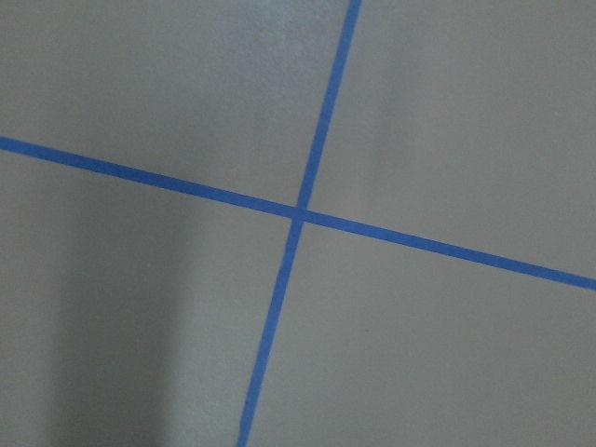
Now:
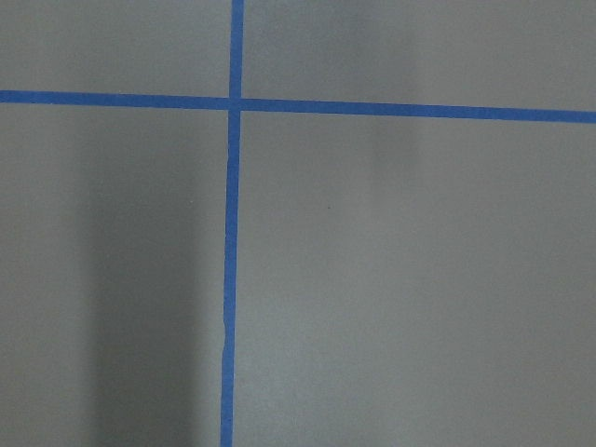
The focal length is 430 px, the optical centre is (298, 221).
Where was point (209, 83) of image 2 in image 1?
[279, 189]
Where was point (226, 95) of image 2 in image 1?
[294, 204]
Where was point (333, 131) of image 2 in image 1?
[386, 258]
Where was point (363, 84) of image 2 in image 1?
[422, 220]
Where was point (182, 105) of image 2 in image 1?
[249, 205]
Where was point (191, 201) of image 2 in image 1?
[237, 299]
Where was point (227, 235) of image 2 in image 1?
[265, 338]
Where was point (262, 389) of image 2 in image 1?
out of view
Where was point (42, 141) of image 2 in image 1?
[100, 211]
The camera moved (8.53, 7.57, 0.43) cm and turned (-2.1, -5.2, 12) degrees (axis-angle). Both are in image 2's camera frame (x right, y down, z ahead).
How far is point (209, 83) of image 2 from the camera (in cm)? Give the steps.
In image 1: (279, 189)
Lens distortion: small
Corrected for the turn = (279, 189) rotated by (2.1, 5.2, -12) degrees = (310, 174)
Shift in x = 310 - 209 = 101 px
Pixels from centre = 310 - 298 = 12 px
Depth = (focal length * move right - pixels from centre * move ahead) / shift = (430 * 8.53 - 12 * 0.43) / 101 = (3667.9 - 5.16) / 101 = 3662.74 / 101 = 36.3 cm
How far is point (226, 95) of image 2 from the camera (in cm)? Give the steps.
In image 1: (294, 204)
Lens distortion: small
Corrected for the turn = (294, 204) rotated by (2.1, 5.2, -12) degrees = (328, 185)
Shift in x = 328 - 226 = 102 px
Pixels from centre = 328 - 298 = 30 px
Depth = (focal length * move right - pixels from centre * move ahead) / shift = (430 * 8.53 - 30 * 0.43) / 102 = (3667.9 - 12.9) / 102 = 3655 / 102 = 35.8 cm
